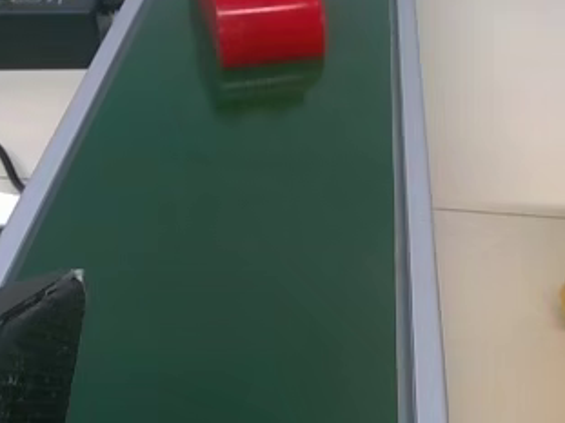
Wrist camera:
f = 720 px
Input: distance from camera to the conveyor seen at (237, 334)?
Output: 5.4 inches
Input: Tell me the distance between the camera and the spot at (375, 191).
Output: 6.7 inches
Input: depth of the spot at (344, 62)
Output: 8.4 inches
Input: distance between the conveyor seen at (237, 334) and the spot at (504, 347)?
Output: 4.4 inches
